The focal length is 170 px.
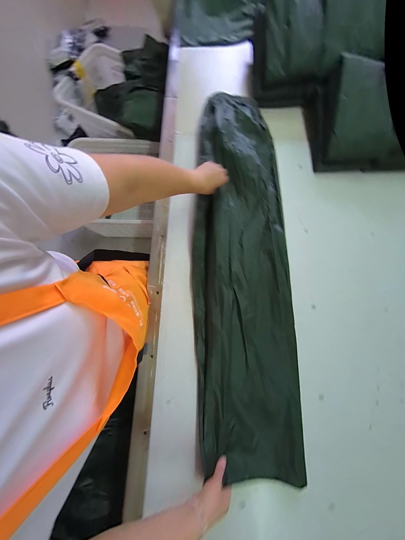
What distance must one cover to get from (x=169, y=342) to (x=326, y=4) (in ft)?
3.752

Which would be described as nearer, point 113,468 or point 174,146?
point 174,146

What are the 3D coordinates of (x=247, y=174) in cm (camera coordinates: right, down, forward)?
(14.2, -30.0, 53.4)

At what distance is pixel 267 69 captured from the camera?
568 mm

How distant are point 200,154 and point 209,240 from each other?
0.986ft

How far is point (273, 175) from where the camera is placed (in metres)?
0.574

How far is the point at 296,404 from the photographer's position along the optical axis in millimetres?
457

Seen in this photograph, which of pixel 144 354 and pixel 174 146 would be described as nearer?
pixel 144 354

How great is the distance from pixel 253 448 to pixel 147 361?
1.145 ft

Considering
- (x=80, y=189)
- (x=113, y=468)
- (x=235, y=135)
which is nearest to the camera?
(x=80, y=189)

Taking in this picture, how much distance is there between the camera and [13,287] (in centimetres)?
13.9

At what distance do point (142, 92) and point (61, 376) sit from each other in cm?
146.2

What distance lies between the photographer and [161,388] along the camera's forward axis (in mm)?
466

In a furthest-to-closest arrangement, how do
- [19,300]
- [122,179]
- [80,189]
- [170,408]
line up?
[170,408] > [122,179] > [80,189] > [19,300]

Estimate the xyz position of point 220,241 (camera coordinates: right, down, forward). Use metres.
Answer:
(0.053, -0.083, 0.503)

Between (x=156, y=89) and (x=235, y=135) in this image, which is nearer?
(x=235, y=135)

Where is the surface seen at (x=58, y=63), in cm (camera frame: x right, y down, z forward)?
(-119.2, -171.0, 141.4)

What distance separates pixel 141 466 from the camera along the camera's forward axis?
1.398 ft

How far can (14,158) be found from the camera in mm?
143

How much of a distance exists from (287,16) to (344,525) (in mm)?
1477

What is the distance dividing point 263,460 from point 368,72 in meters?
1.105

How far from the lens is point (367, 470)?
62.8cm

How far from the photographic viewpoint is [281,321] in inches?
19.10
